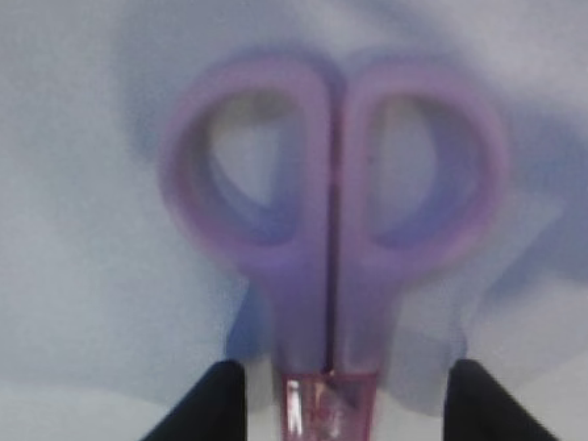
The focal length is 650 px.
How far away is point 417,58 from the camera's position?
3.69 inches

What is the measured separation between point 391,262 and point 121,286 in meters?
0.05

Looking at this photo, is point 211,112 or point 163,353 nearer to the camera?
point 211,112

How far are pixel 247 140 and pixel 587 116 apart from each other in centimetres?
5.2

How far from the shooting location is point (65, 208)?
0.11 m

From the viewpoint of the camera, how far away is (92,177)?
0.10 meters

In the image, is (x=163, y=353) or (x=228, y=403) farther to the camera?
(x=163, y=353)

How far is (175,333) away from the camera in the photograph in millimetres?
119

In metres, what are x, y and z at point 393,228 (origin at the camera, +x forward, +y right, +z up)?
(0.107, 0.017, -0.001)

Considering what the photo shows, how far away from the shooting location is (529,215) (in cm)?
10.5

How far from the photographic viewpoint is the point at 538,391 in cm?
12.3

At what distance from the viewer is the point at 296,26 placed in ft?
0.30

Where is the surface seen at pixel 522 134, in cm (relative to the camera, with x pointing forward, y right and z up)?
(9.9, 3.5, 1.3)

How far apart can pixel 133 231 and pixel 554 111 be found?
0.229ft

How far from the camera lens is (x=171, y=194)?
0.10 meters

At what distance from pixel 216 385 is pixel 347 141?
1.76 inches

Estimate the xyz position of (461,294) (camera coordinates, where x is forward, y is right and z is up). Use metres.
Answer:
(0.113, 0.030, -0.013)

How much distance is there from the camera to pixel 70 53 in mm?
96

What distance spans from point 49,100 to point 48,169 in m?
0.01
